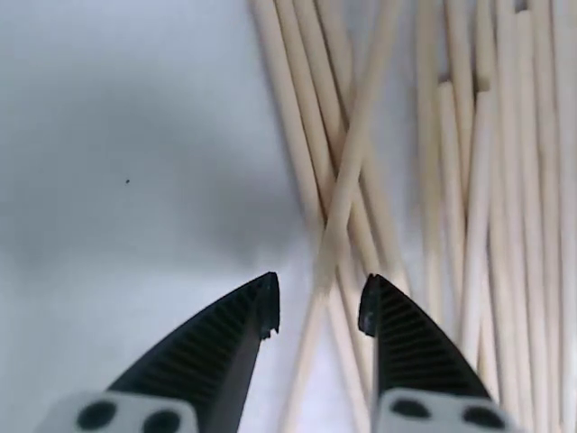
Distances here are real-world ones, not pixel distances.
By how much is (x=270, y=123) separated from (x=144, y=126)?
36 mm

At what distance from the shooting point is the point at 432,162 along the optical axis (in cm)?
12.9

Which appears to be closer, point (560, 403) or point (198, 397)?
point (198, 397)

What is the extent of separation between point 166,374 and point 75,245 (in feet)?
0.19

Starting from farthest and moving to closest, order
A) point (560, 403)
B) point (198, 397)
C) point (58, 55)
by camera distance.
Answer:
point (560, 403)
point (58, 55)
point (198, 397)

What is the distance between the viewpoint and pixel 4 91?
109 mm

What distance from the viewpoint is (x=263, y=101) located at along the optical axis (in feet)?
0.39

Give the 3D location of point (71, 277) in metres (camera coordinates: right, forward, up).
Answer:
(-0.067, 0.122, -0.018)

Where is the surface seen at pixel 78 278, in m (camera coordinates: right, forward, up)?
(-0.066, 0.122, -0.018)

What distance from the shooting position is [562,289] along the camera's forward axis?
146 mm

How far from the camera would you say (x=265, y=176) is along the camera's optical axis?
0.12 metres

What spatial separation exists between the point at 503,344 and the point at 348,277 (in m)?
0.06

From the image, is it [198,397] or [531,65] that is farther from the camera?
[531,65]

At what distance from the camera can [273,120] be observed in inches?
4.76

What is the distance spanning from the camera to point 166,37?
0.11 meters

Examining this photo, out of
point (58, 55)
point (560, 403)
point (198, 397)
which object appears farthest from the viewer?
point (560, 403)

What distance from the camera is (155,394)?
0.08 metres

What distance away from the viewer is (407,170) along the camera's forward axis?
5.09 inches

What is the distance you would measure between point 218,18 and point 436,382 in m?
0.11

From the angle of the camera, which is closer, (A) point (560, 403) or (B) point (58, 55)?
(B) point (58, 55)

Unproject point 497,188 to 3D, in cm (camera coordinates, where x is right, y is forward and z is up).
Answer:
(6.5, 13.3, 0.9)

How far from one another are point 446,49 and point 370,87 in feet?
0.09

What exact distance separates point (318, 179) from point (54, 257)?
0.08 m
